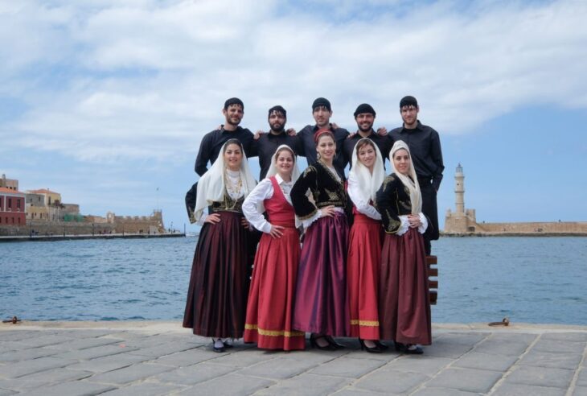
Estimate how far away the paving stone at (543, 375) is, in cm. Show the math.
Opposite edges: (509, 374), (571, 378)
Actual size ≈ 35.4 cm
Size in pixels = √((571 − 509)² + (378 − 374)²) = 62 px
Focal length ≈ 570 px
Distance = focal length × actual size / size in pixels = 570 × 35.4 / 62 = 325.5 cm
